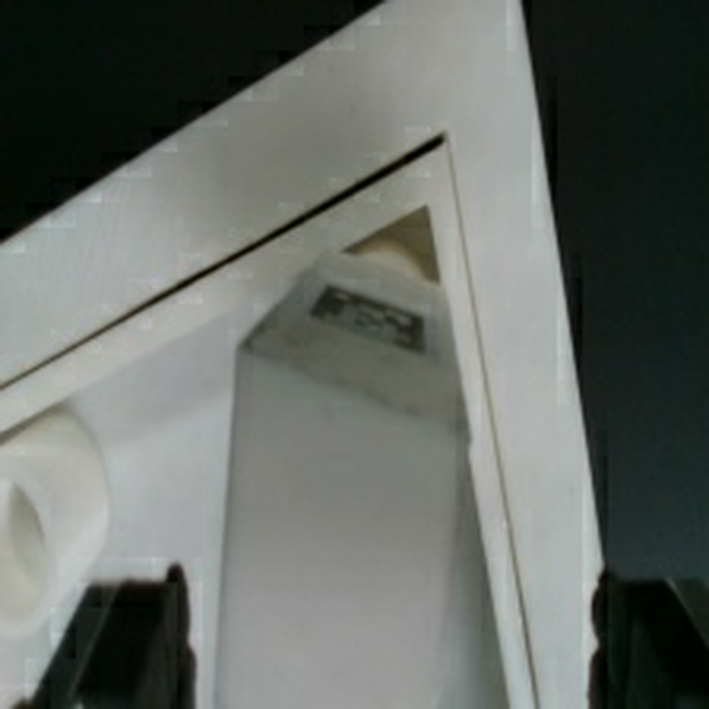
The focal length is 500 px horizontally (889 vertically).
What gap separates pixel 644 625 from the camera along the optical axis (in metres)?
0.07

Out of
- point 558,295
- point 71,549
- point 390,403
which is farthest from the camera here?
point 71,549

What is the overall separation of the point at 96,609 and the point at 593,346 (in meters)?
0.13

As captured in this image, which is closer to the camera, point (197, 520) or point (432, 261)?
point (432, 261)

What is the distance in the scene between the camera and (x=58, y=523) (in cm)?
14.6

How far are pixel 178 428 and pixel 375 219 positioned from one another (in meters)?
0.08

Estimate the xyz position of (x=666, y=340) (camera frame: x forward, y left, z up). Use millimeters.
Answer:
(144, -88, 1)

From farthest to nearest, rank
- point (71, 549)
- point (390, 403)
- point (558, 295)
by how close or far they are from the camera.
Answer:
point (71, 549), point (558, 295), point (390, 403)

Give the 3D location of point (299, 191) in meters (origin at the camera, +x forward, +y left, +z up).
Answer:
(0.125, 0.015, 0.022)

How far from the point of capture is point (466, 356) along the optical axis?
0.12 m

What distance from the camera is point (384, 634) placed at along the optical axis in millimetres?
65

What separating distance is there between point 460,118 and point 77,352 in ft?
0.35

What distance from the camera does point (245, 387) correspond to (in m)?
0.06

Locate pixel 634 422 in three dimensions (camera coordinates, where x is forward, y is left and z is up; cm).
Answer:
(14.8, -8.1, -1.2)

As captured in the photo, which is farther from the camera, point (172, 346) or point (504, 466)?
point (172, 346)

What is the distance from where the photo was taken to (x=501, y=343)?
12.3 cm

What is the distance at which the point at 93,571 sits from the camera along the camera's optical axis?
0.17 m

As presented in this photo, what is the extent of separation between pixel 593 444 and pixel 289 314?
10.9 cm

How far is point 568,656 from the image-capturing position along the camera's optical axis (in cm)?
12.9

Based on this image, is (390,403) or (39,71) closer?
(390,403)

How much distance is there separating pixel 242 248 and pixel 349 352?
2.50 inches

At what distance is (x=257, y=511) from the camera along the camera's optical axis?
6.6 centimetres
